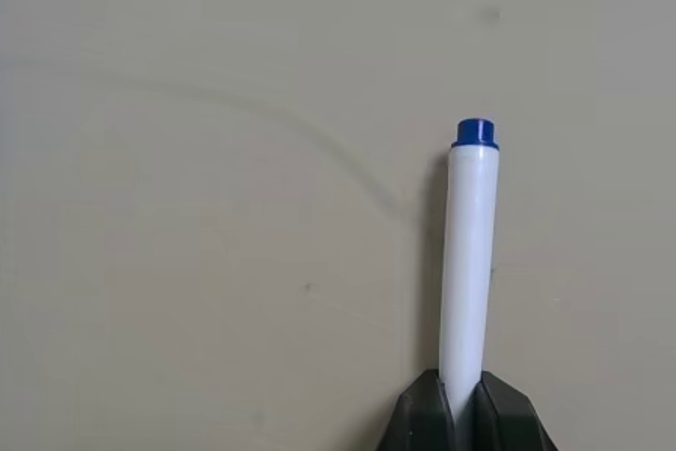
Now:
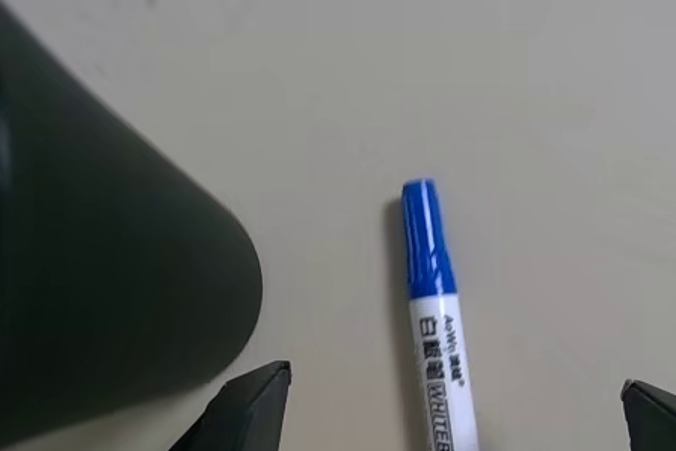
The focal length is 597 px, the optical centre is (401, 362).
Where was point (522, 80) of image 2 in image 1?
out of view
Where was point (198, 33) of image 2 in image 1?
out of view
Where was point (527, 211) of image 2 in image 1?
out of view
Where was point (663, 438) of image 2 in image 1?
on the gripper
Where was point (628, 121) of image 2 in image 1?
out of view
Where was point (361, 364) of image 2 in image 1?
out of view
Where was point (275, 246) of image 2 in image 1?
out of view
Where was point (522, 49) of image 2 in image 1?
out of view
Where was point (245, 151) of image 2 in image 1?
out of view
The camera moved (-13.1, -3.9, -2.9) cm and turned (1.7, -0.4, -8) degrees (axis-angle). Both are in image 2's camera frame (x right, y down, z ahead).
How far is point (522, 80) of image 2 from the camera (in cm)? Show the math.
In image 1: out of view, so can't triangulate
Estimated depth ≈ 15.8 cm
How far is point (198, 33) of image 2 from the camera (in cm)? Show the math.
In image 1: out of view, so can't triangulate
Estimated depth ≈ 16.3 cm
